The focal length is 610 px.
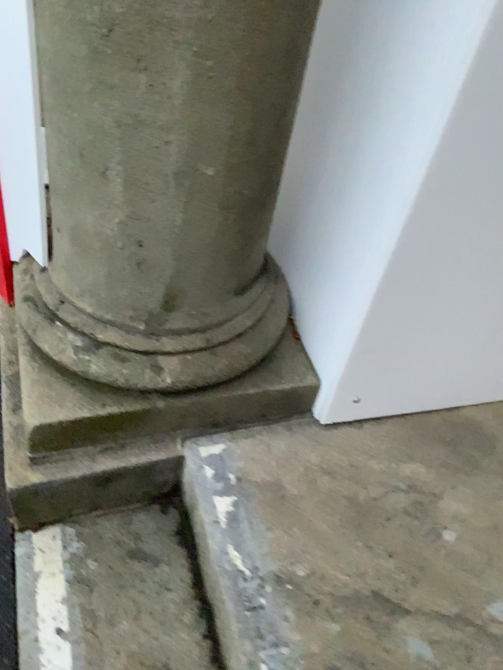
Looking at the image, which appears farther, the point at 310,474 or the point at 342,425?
the point at 342,425

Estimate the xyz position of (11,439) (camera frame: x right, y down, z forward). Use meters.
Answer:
(-0.45, 0.19, 1.14)

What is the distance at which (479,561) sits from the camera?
1134 millimetres

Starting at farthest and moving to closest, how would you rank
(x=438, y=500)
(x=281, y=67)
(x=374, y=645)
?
(x=438, y=500) → (x=374, y=645) → (x=281, y=67)

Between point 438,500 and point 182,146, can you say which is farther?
point 438,500

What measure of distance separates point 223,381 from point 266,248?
368mm

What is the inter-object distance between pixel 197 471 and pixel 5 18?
84cm

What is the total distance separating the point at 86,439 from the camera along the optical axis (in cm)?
118

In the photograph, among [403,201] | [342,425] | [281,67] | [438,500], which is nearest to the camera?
[281,67]

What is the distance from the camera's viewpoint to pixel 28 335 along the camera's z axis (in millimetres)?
1159

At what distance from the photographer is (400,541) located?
1141mm

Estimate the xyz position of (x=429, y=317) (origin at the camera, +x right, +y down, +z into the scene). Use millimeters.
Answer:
(320, -31, 1108)

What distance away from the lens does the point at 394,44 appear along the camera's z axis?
2.95ft

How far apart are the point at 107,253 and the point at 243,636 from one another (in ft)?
2.15

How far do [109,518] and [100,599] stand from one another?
159 mm

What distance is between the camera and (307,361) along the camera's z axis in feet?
4.18

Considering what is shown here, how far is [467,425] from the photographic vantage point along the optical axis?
1.35m

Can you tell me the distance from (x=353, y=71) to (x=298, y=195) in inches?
11.9

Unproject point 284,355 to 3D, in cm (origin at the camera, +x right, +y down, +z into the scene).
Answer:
(7, 4, 126)

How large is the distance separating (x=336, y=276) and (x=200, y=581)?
24.9 inches

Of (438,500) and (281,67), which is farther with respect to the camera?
(438,500)

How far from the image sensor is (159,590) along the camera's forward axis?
1.16 metres

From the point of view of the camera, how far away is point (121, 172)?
892 mm
